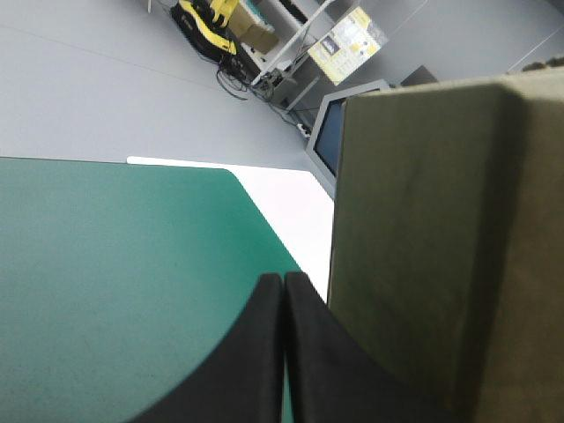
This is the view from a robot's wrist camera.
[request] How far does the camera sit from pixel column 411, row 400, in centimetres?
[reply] 6 cm
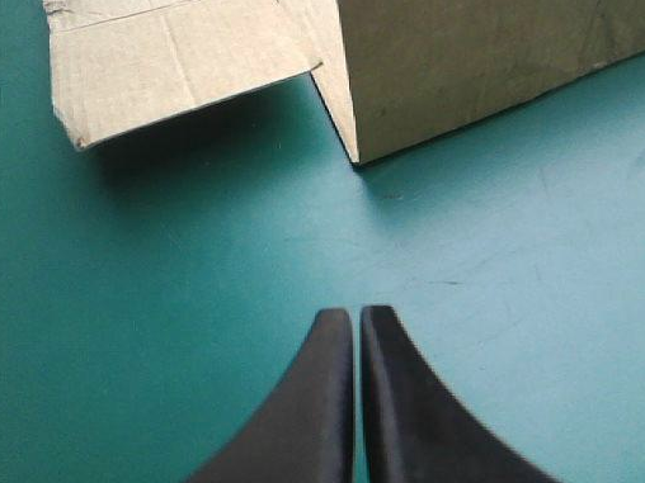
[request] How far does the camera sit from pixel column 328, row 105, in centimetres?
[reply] 26 cm
